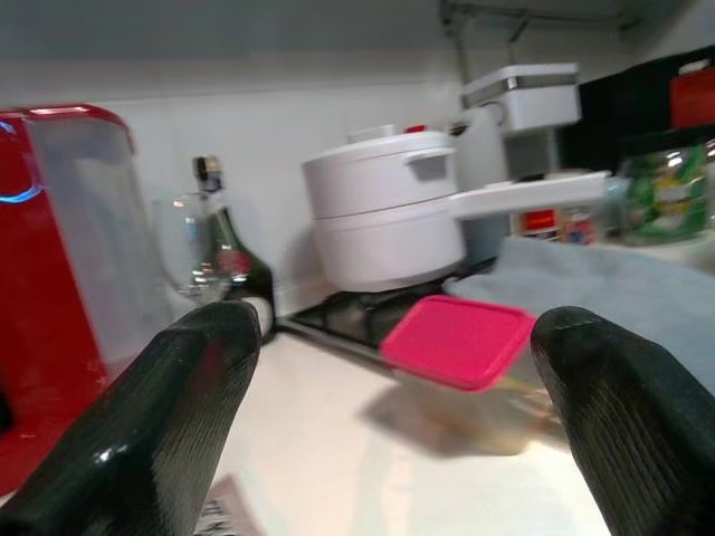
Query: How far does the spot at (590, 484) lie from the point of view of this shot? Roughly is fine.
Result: Approximately 80 mm
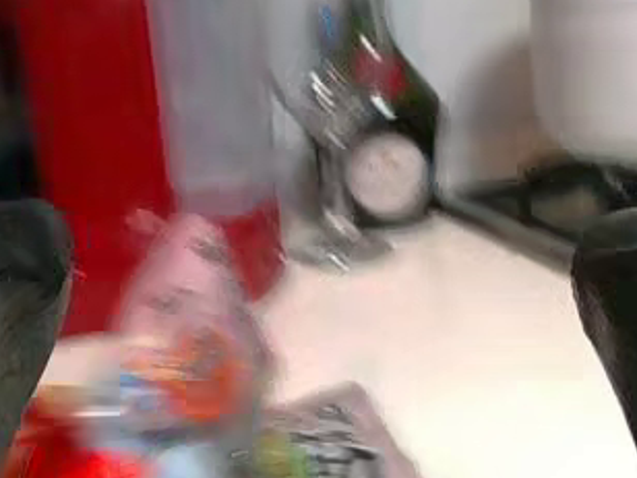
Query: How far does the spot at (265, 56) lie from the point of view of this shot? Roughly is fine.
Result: Approximately 525 mm
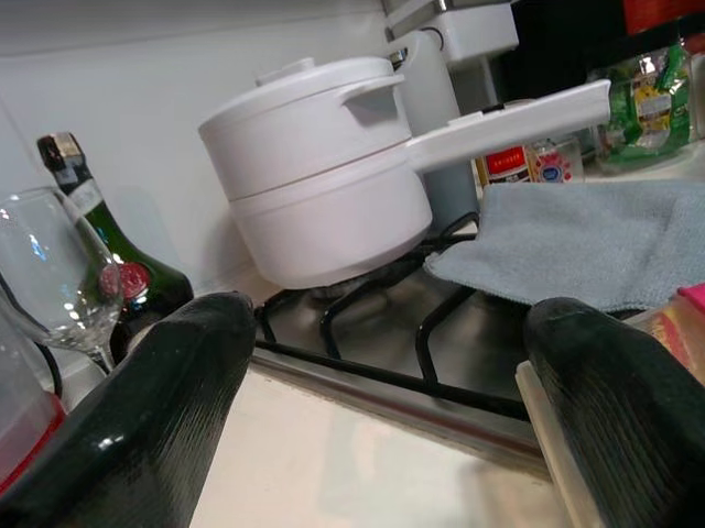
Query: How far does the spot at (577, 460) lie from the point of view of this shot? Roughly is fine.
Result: Approximately 82 mm
